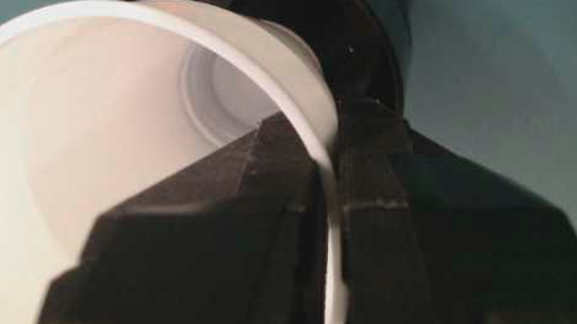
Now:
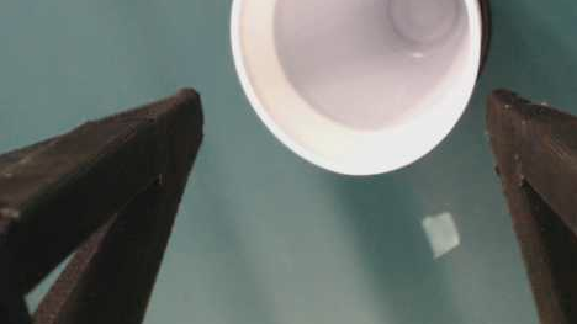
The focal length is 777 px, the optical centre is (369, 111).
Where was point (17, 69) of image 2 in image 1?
out of view
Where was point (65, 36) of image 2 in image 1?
out of view
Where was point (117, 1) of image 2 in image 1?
out of view
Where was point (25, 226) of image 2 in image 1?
on the gripper
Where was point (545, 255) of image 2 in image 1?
on the gripper
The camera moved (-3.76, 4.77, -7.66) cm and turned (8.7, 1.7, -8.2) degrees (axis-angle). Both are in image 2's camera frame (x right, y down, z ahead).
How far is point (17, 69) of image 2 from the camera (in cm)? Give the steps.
Match in image 1: out of view, so can't triangulate
Depth ≈ 33.6 cm
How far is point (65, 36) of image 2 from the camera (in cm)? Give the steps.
Match in image 1: out of view, so can't triangulate
Depth ≈ 33.1 cm
